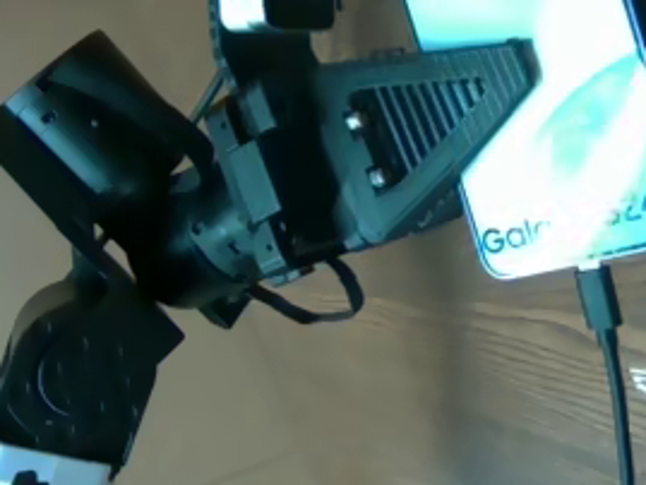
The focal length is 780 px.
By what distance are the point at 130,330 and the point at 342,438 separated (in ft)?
1.66

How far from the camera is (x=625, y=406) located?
0.30 meters

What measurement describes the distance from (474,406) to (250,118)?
25.9 cm

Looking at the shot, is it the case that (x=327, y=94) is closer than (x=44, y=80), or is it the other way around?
(x=327, y=94)

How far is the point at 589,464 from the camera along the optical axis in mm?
356

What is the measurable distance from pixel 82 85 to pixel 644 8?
21.1 centimetres

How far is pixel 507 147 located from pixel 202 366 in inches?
32.95

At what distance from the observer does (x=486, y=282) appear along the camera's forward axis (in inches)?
15.26

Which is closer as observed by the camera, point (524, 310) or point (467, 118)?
point (467, 118)

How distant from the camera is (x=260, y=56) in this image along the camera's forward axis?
30.4 centimetres

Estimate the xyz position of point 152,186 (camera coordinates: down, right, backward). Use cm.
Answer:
(-2.3, -7.0, -33.3)

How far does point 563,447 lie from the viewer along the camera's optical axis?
375 millimetres

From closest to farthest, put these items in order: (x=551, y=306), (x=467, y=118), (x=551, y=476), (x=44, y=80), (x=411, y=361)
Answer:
1. (x=467, y=118)
2. (x=44, y=80)
3. (x=551, y=306)
4. (x=551, y=476)
5. (x=411, y=361)

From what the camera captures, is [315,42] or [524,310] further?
[315,42]

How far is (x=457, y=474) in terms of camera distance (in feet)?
1.72

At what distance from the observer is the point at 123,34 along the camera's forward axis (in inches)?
38.94

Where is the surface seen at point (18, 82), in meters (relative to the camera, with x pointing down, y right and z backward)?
(-0.190, -0.361, -0.964)

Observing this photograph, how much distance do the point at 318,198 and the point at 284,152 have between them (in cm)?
2.0

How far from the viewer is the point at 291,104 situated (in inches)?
10.67

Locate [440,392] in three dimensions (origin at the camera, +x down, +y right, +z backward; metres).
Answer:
(0.097, 0.077, -0.500)

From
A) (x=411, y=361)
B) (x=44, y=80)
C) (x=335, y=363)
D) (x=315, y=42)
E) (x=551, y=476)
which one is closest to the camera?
(x=44, y=80)

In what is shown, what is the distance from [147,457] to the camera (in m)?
1.03

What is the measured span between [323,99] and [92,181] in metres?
0.11
